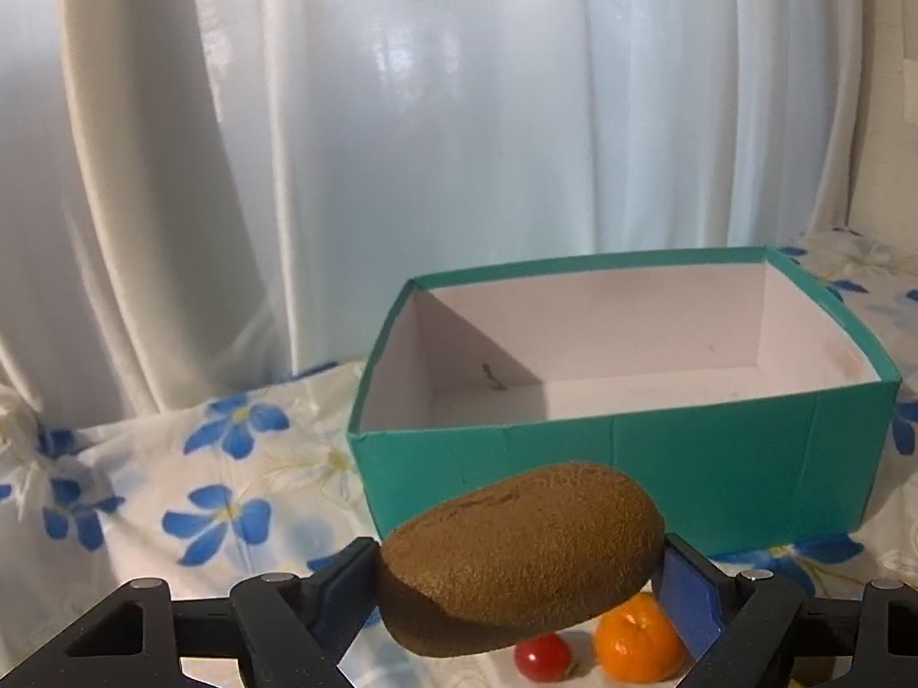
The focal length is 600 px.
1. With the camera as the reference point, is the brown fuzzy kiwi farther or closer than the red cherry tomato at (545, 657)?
closer
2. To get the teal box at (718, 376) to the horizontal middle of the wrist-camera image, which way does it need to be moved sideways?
left
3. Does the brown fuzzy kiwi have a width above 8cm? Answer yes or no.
no
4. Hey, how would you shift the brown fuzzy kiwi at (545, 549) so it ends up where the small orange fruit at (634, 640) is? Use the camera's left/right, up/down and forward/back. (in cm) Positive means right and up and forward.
+4.8, -7.7, +13.1
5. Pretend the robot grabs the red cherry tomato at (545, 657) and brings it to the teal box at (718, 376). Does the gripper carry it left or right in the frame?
right
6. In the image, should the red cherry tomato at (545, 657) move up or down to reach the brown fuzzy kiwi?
up
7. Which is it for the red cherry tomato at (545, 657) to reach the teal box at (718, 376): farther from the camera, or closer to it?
farther
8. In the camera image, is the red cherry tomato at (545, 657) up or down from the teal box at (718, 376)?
down
